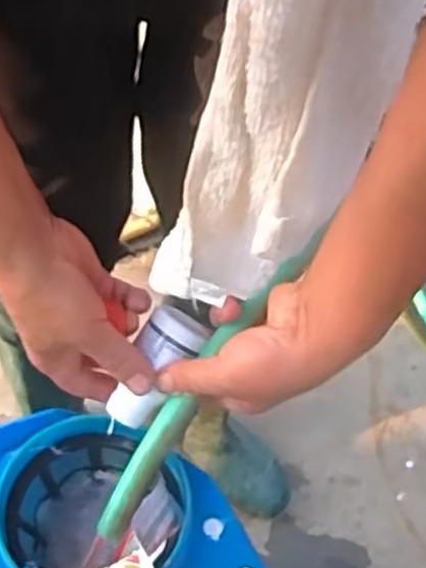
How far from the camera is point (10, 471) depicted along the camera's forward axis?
0.50m

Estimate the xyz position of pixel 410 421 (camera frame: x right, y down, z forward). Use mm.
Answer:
(284, 198, 1069)

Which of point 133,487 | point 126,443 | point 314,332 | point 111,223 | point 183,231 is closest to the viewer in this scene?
point 183,231

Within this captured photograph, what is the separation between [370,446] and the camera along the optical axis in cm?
104.3

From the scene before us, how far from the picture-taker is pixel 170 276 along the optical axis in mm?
284

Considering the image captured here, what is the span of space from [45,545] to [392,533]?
0.58 meters

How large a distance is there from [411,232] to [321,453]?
0.72 metres

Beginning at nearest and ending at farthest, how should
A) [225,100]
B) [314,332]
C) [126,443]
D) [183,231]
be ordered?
[225,100] < [183,231] < [314,332] < [126,443]

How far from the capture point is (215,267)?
0.29m

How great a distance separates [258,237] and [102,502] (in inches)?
14.96

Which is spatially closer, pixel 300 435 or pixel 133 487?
pixel 133 487

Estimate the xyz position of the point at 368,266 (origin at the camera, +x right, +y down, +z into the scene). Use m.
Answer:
(0.077, -0.009, 0.375)

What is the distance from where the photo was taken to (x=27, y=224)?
1.374 ft

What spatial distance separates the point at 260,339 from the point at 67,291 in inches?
4.51

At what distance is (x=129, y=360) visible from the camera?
45.9 centimetres

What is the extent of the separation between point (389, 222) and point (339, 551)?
703 mm

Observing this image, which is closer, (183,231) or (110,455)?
(183,231)

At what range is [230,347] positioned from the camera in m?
0.44

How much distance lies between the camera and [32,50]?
561 mm

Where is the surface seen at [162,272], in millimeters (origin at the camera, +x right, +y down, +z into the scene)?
(-19, -4, 286)

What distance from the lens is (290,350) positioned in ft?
1.35

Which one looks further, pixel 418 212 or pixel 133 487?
pixel 133 487
